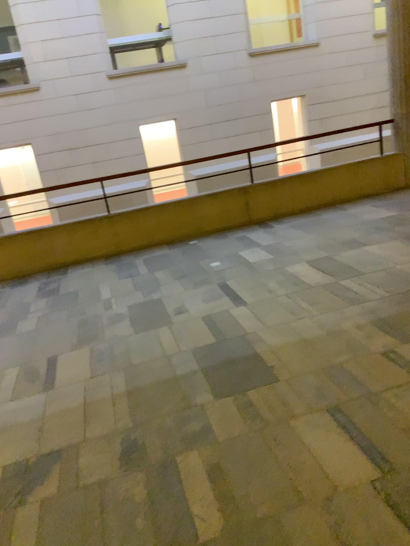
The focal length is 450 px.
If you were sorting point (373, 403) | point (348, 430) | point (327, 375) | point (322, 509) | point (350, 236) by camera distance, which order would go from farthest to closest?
point (350, 236) → point (327, 375) → point (373, 403) → point (348, 430) → point (322, 509)

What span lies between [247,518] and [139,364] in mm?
1360

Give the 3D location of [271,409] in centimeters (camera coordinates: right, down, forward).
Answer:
(32, 68, 218)

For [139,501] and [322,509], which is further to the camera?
[139,501]

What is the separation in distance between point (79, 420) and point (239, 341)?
1.07m

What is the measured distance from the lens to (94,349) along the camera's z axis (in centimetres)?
312

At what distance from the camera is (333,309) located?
308 centimetres

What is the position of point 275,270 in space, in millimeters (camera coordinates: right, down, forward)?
(624, 34, 3975)

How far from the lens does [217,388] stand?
2.44m

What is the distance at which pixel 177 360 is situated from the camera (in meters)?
2.80

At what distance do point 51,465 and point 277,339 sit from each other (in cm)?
145

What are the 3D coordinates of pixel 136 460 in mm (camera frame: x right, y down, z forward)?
(-297, 856, 2008)

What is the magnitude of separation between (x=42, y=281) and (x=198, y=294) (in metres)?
2.05

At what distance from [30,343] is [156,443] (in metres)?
1.71

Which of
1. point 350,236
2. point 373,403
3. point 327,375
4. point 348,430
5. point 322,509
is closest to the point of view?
point 322,509

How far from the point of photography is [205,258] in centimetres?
475

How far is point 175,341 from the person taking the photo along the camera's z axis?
3.06 metres

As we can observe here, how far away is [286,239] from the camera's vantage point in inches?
194

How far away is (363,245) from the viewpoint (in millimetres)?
4250

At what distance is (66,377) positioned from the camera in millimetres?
2820

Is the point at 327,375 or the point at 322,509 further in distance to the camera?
the point at 327,375

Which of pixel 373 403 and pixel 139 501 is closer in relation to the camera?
pixel 139 501

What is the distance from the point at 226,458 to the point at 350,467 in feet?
1.65
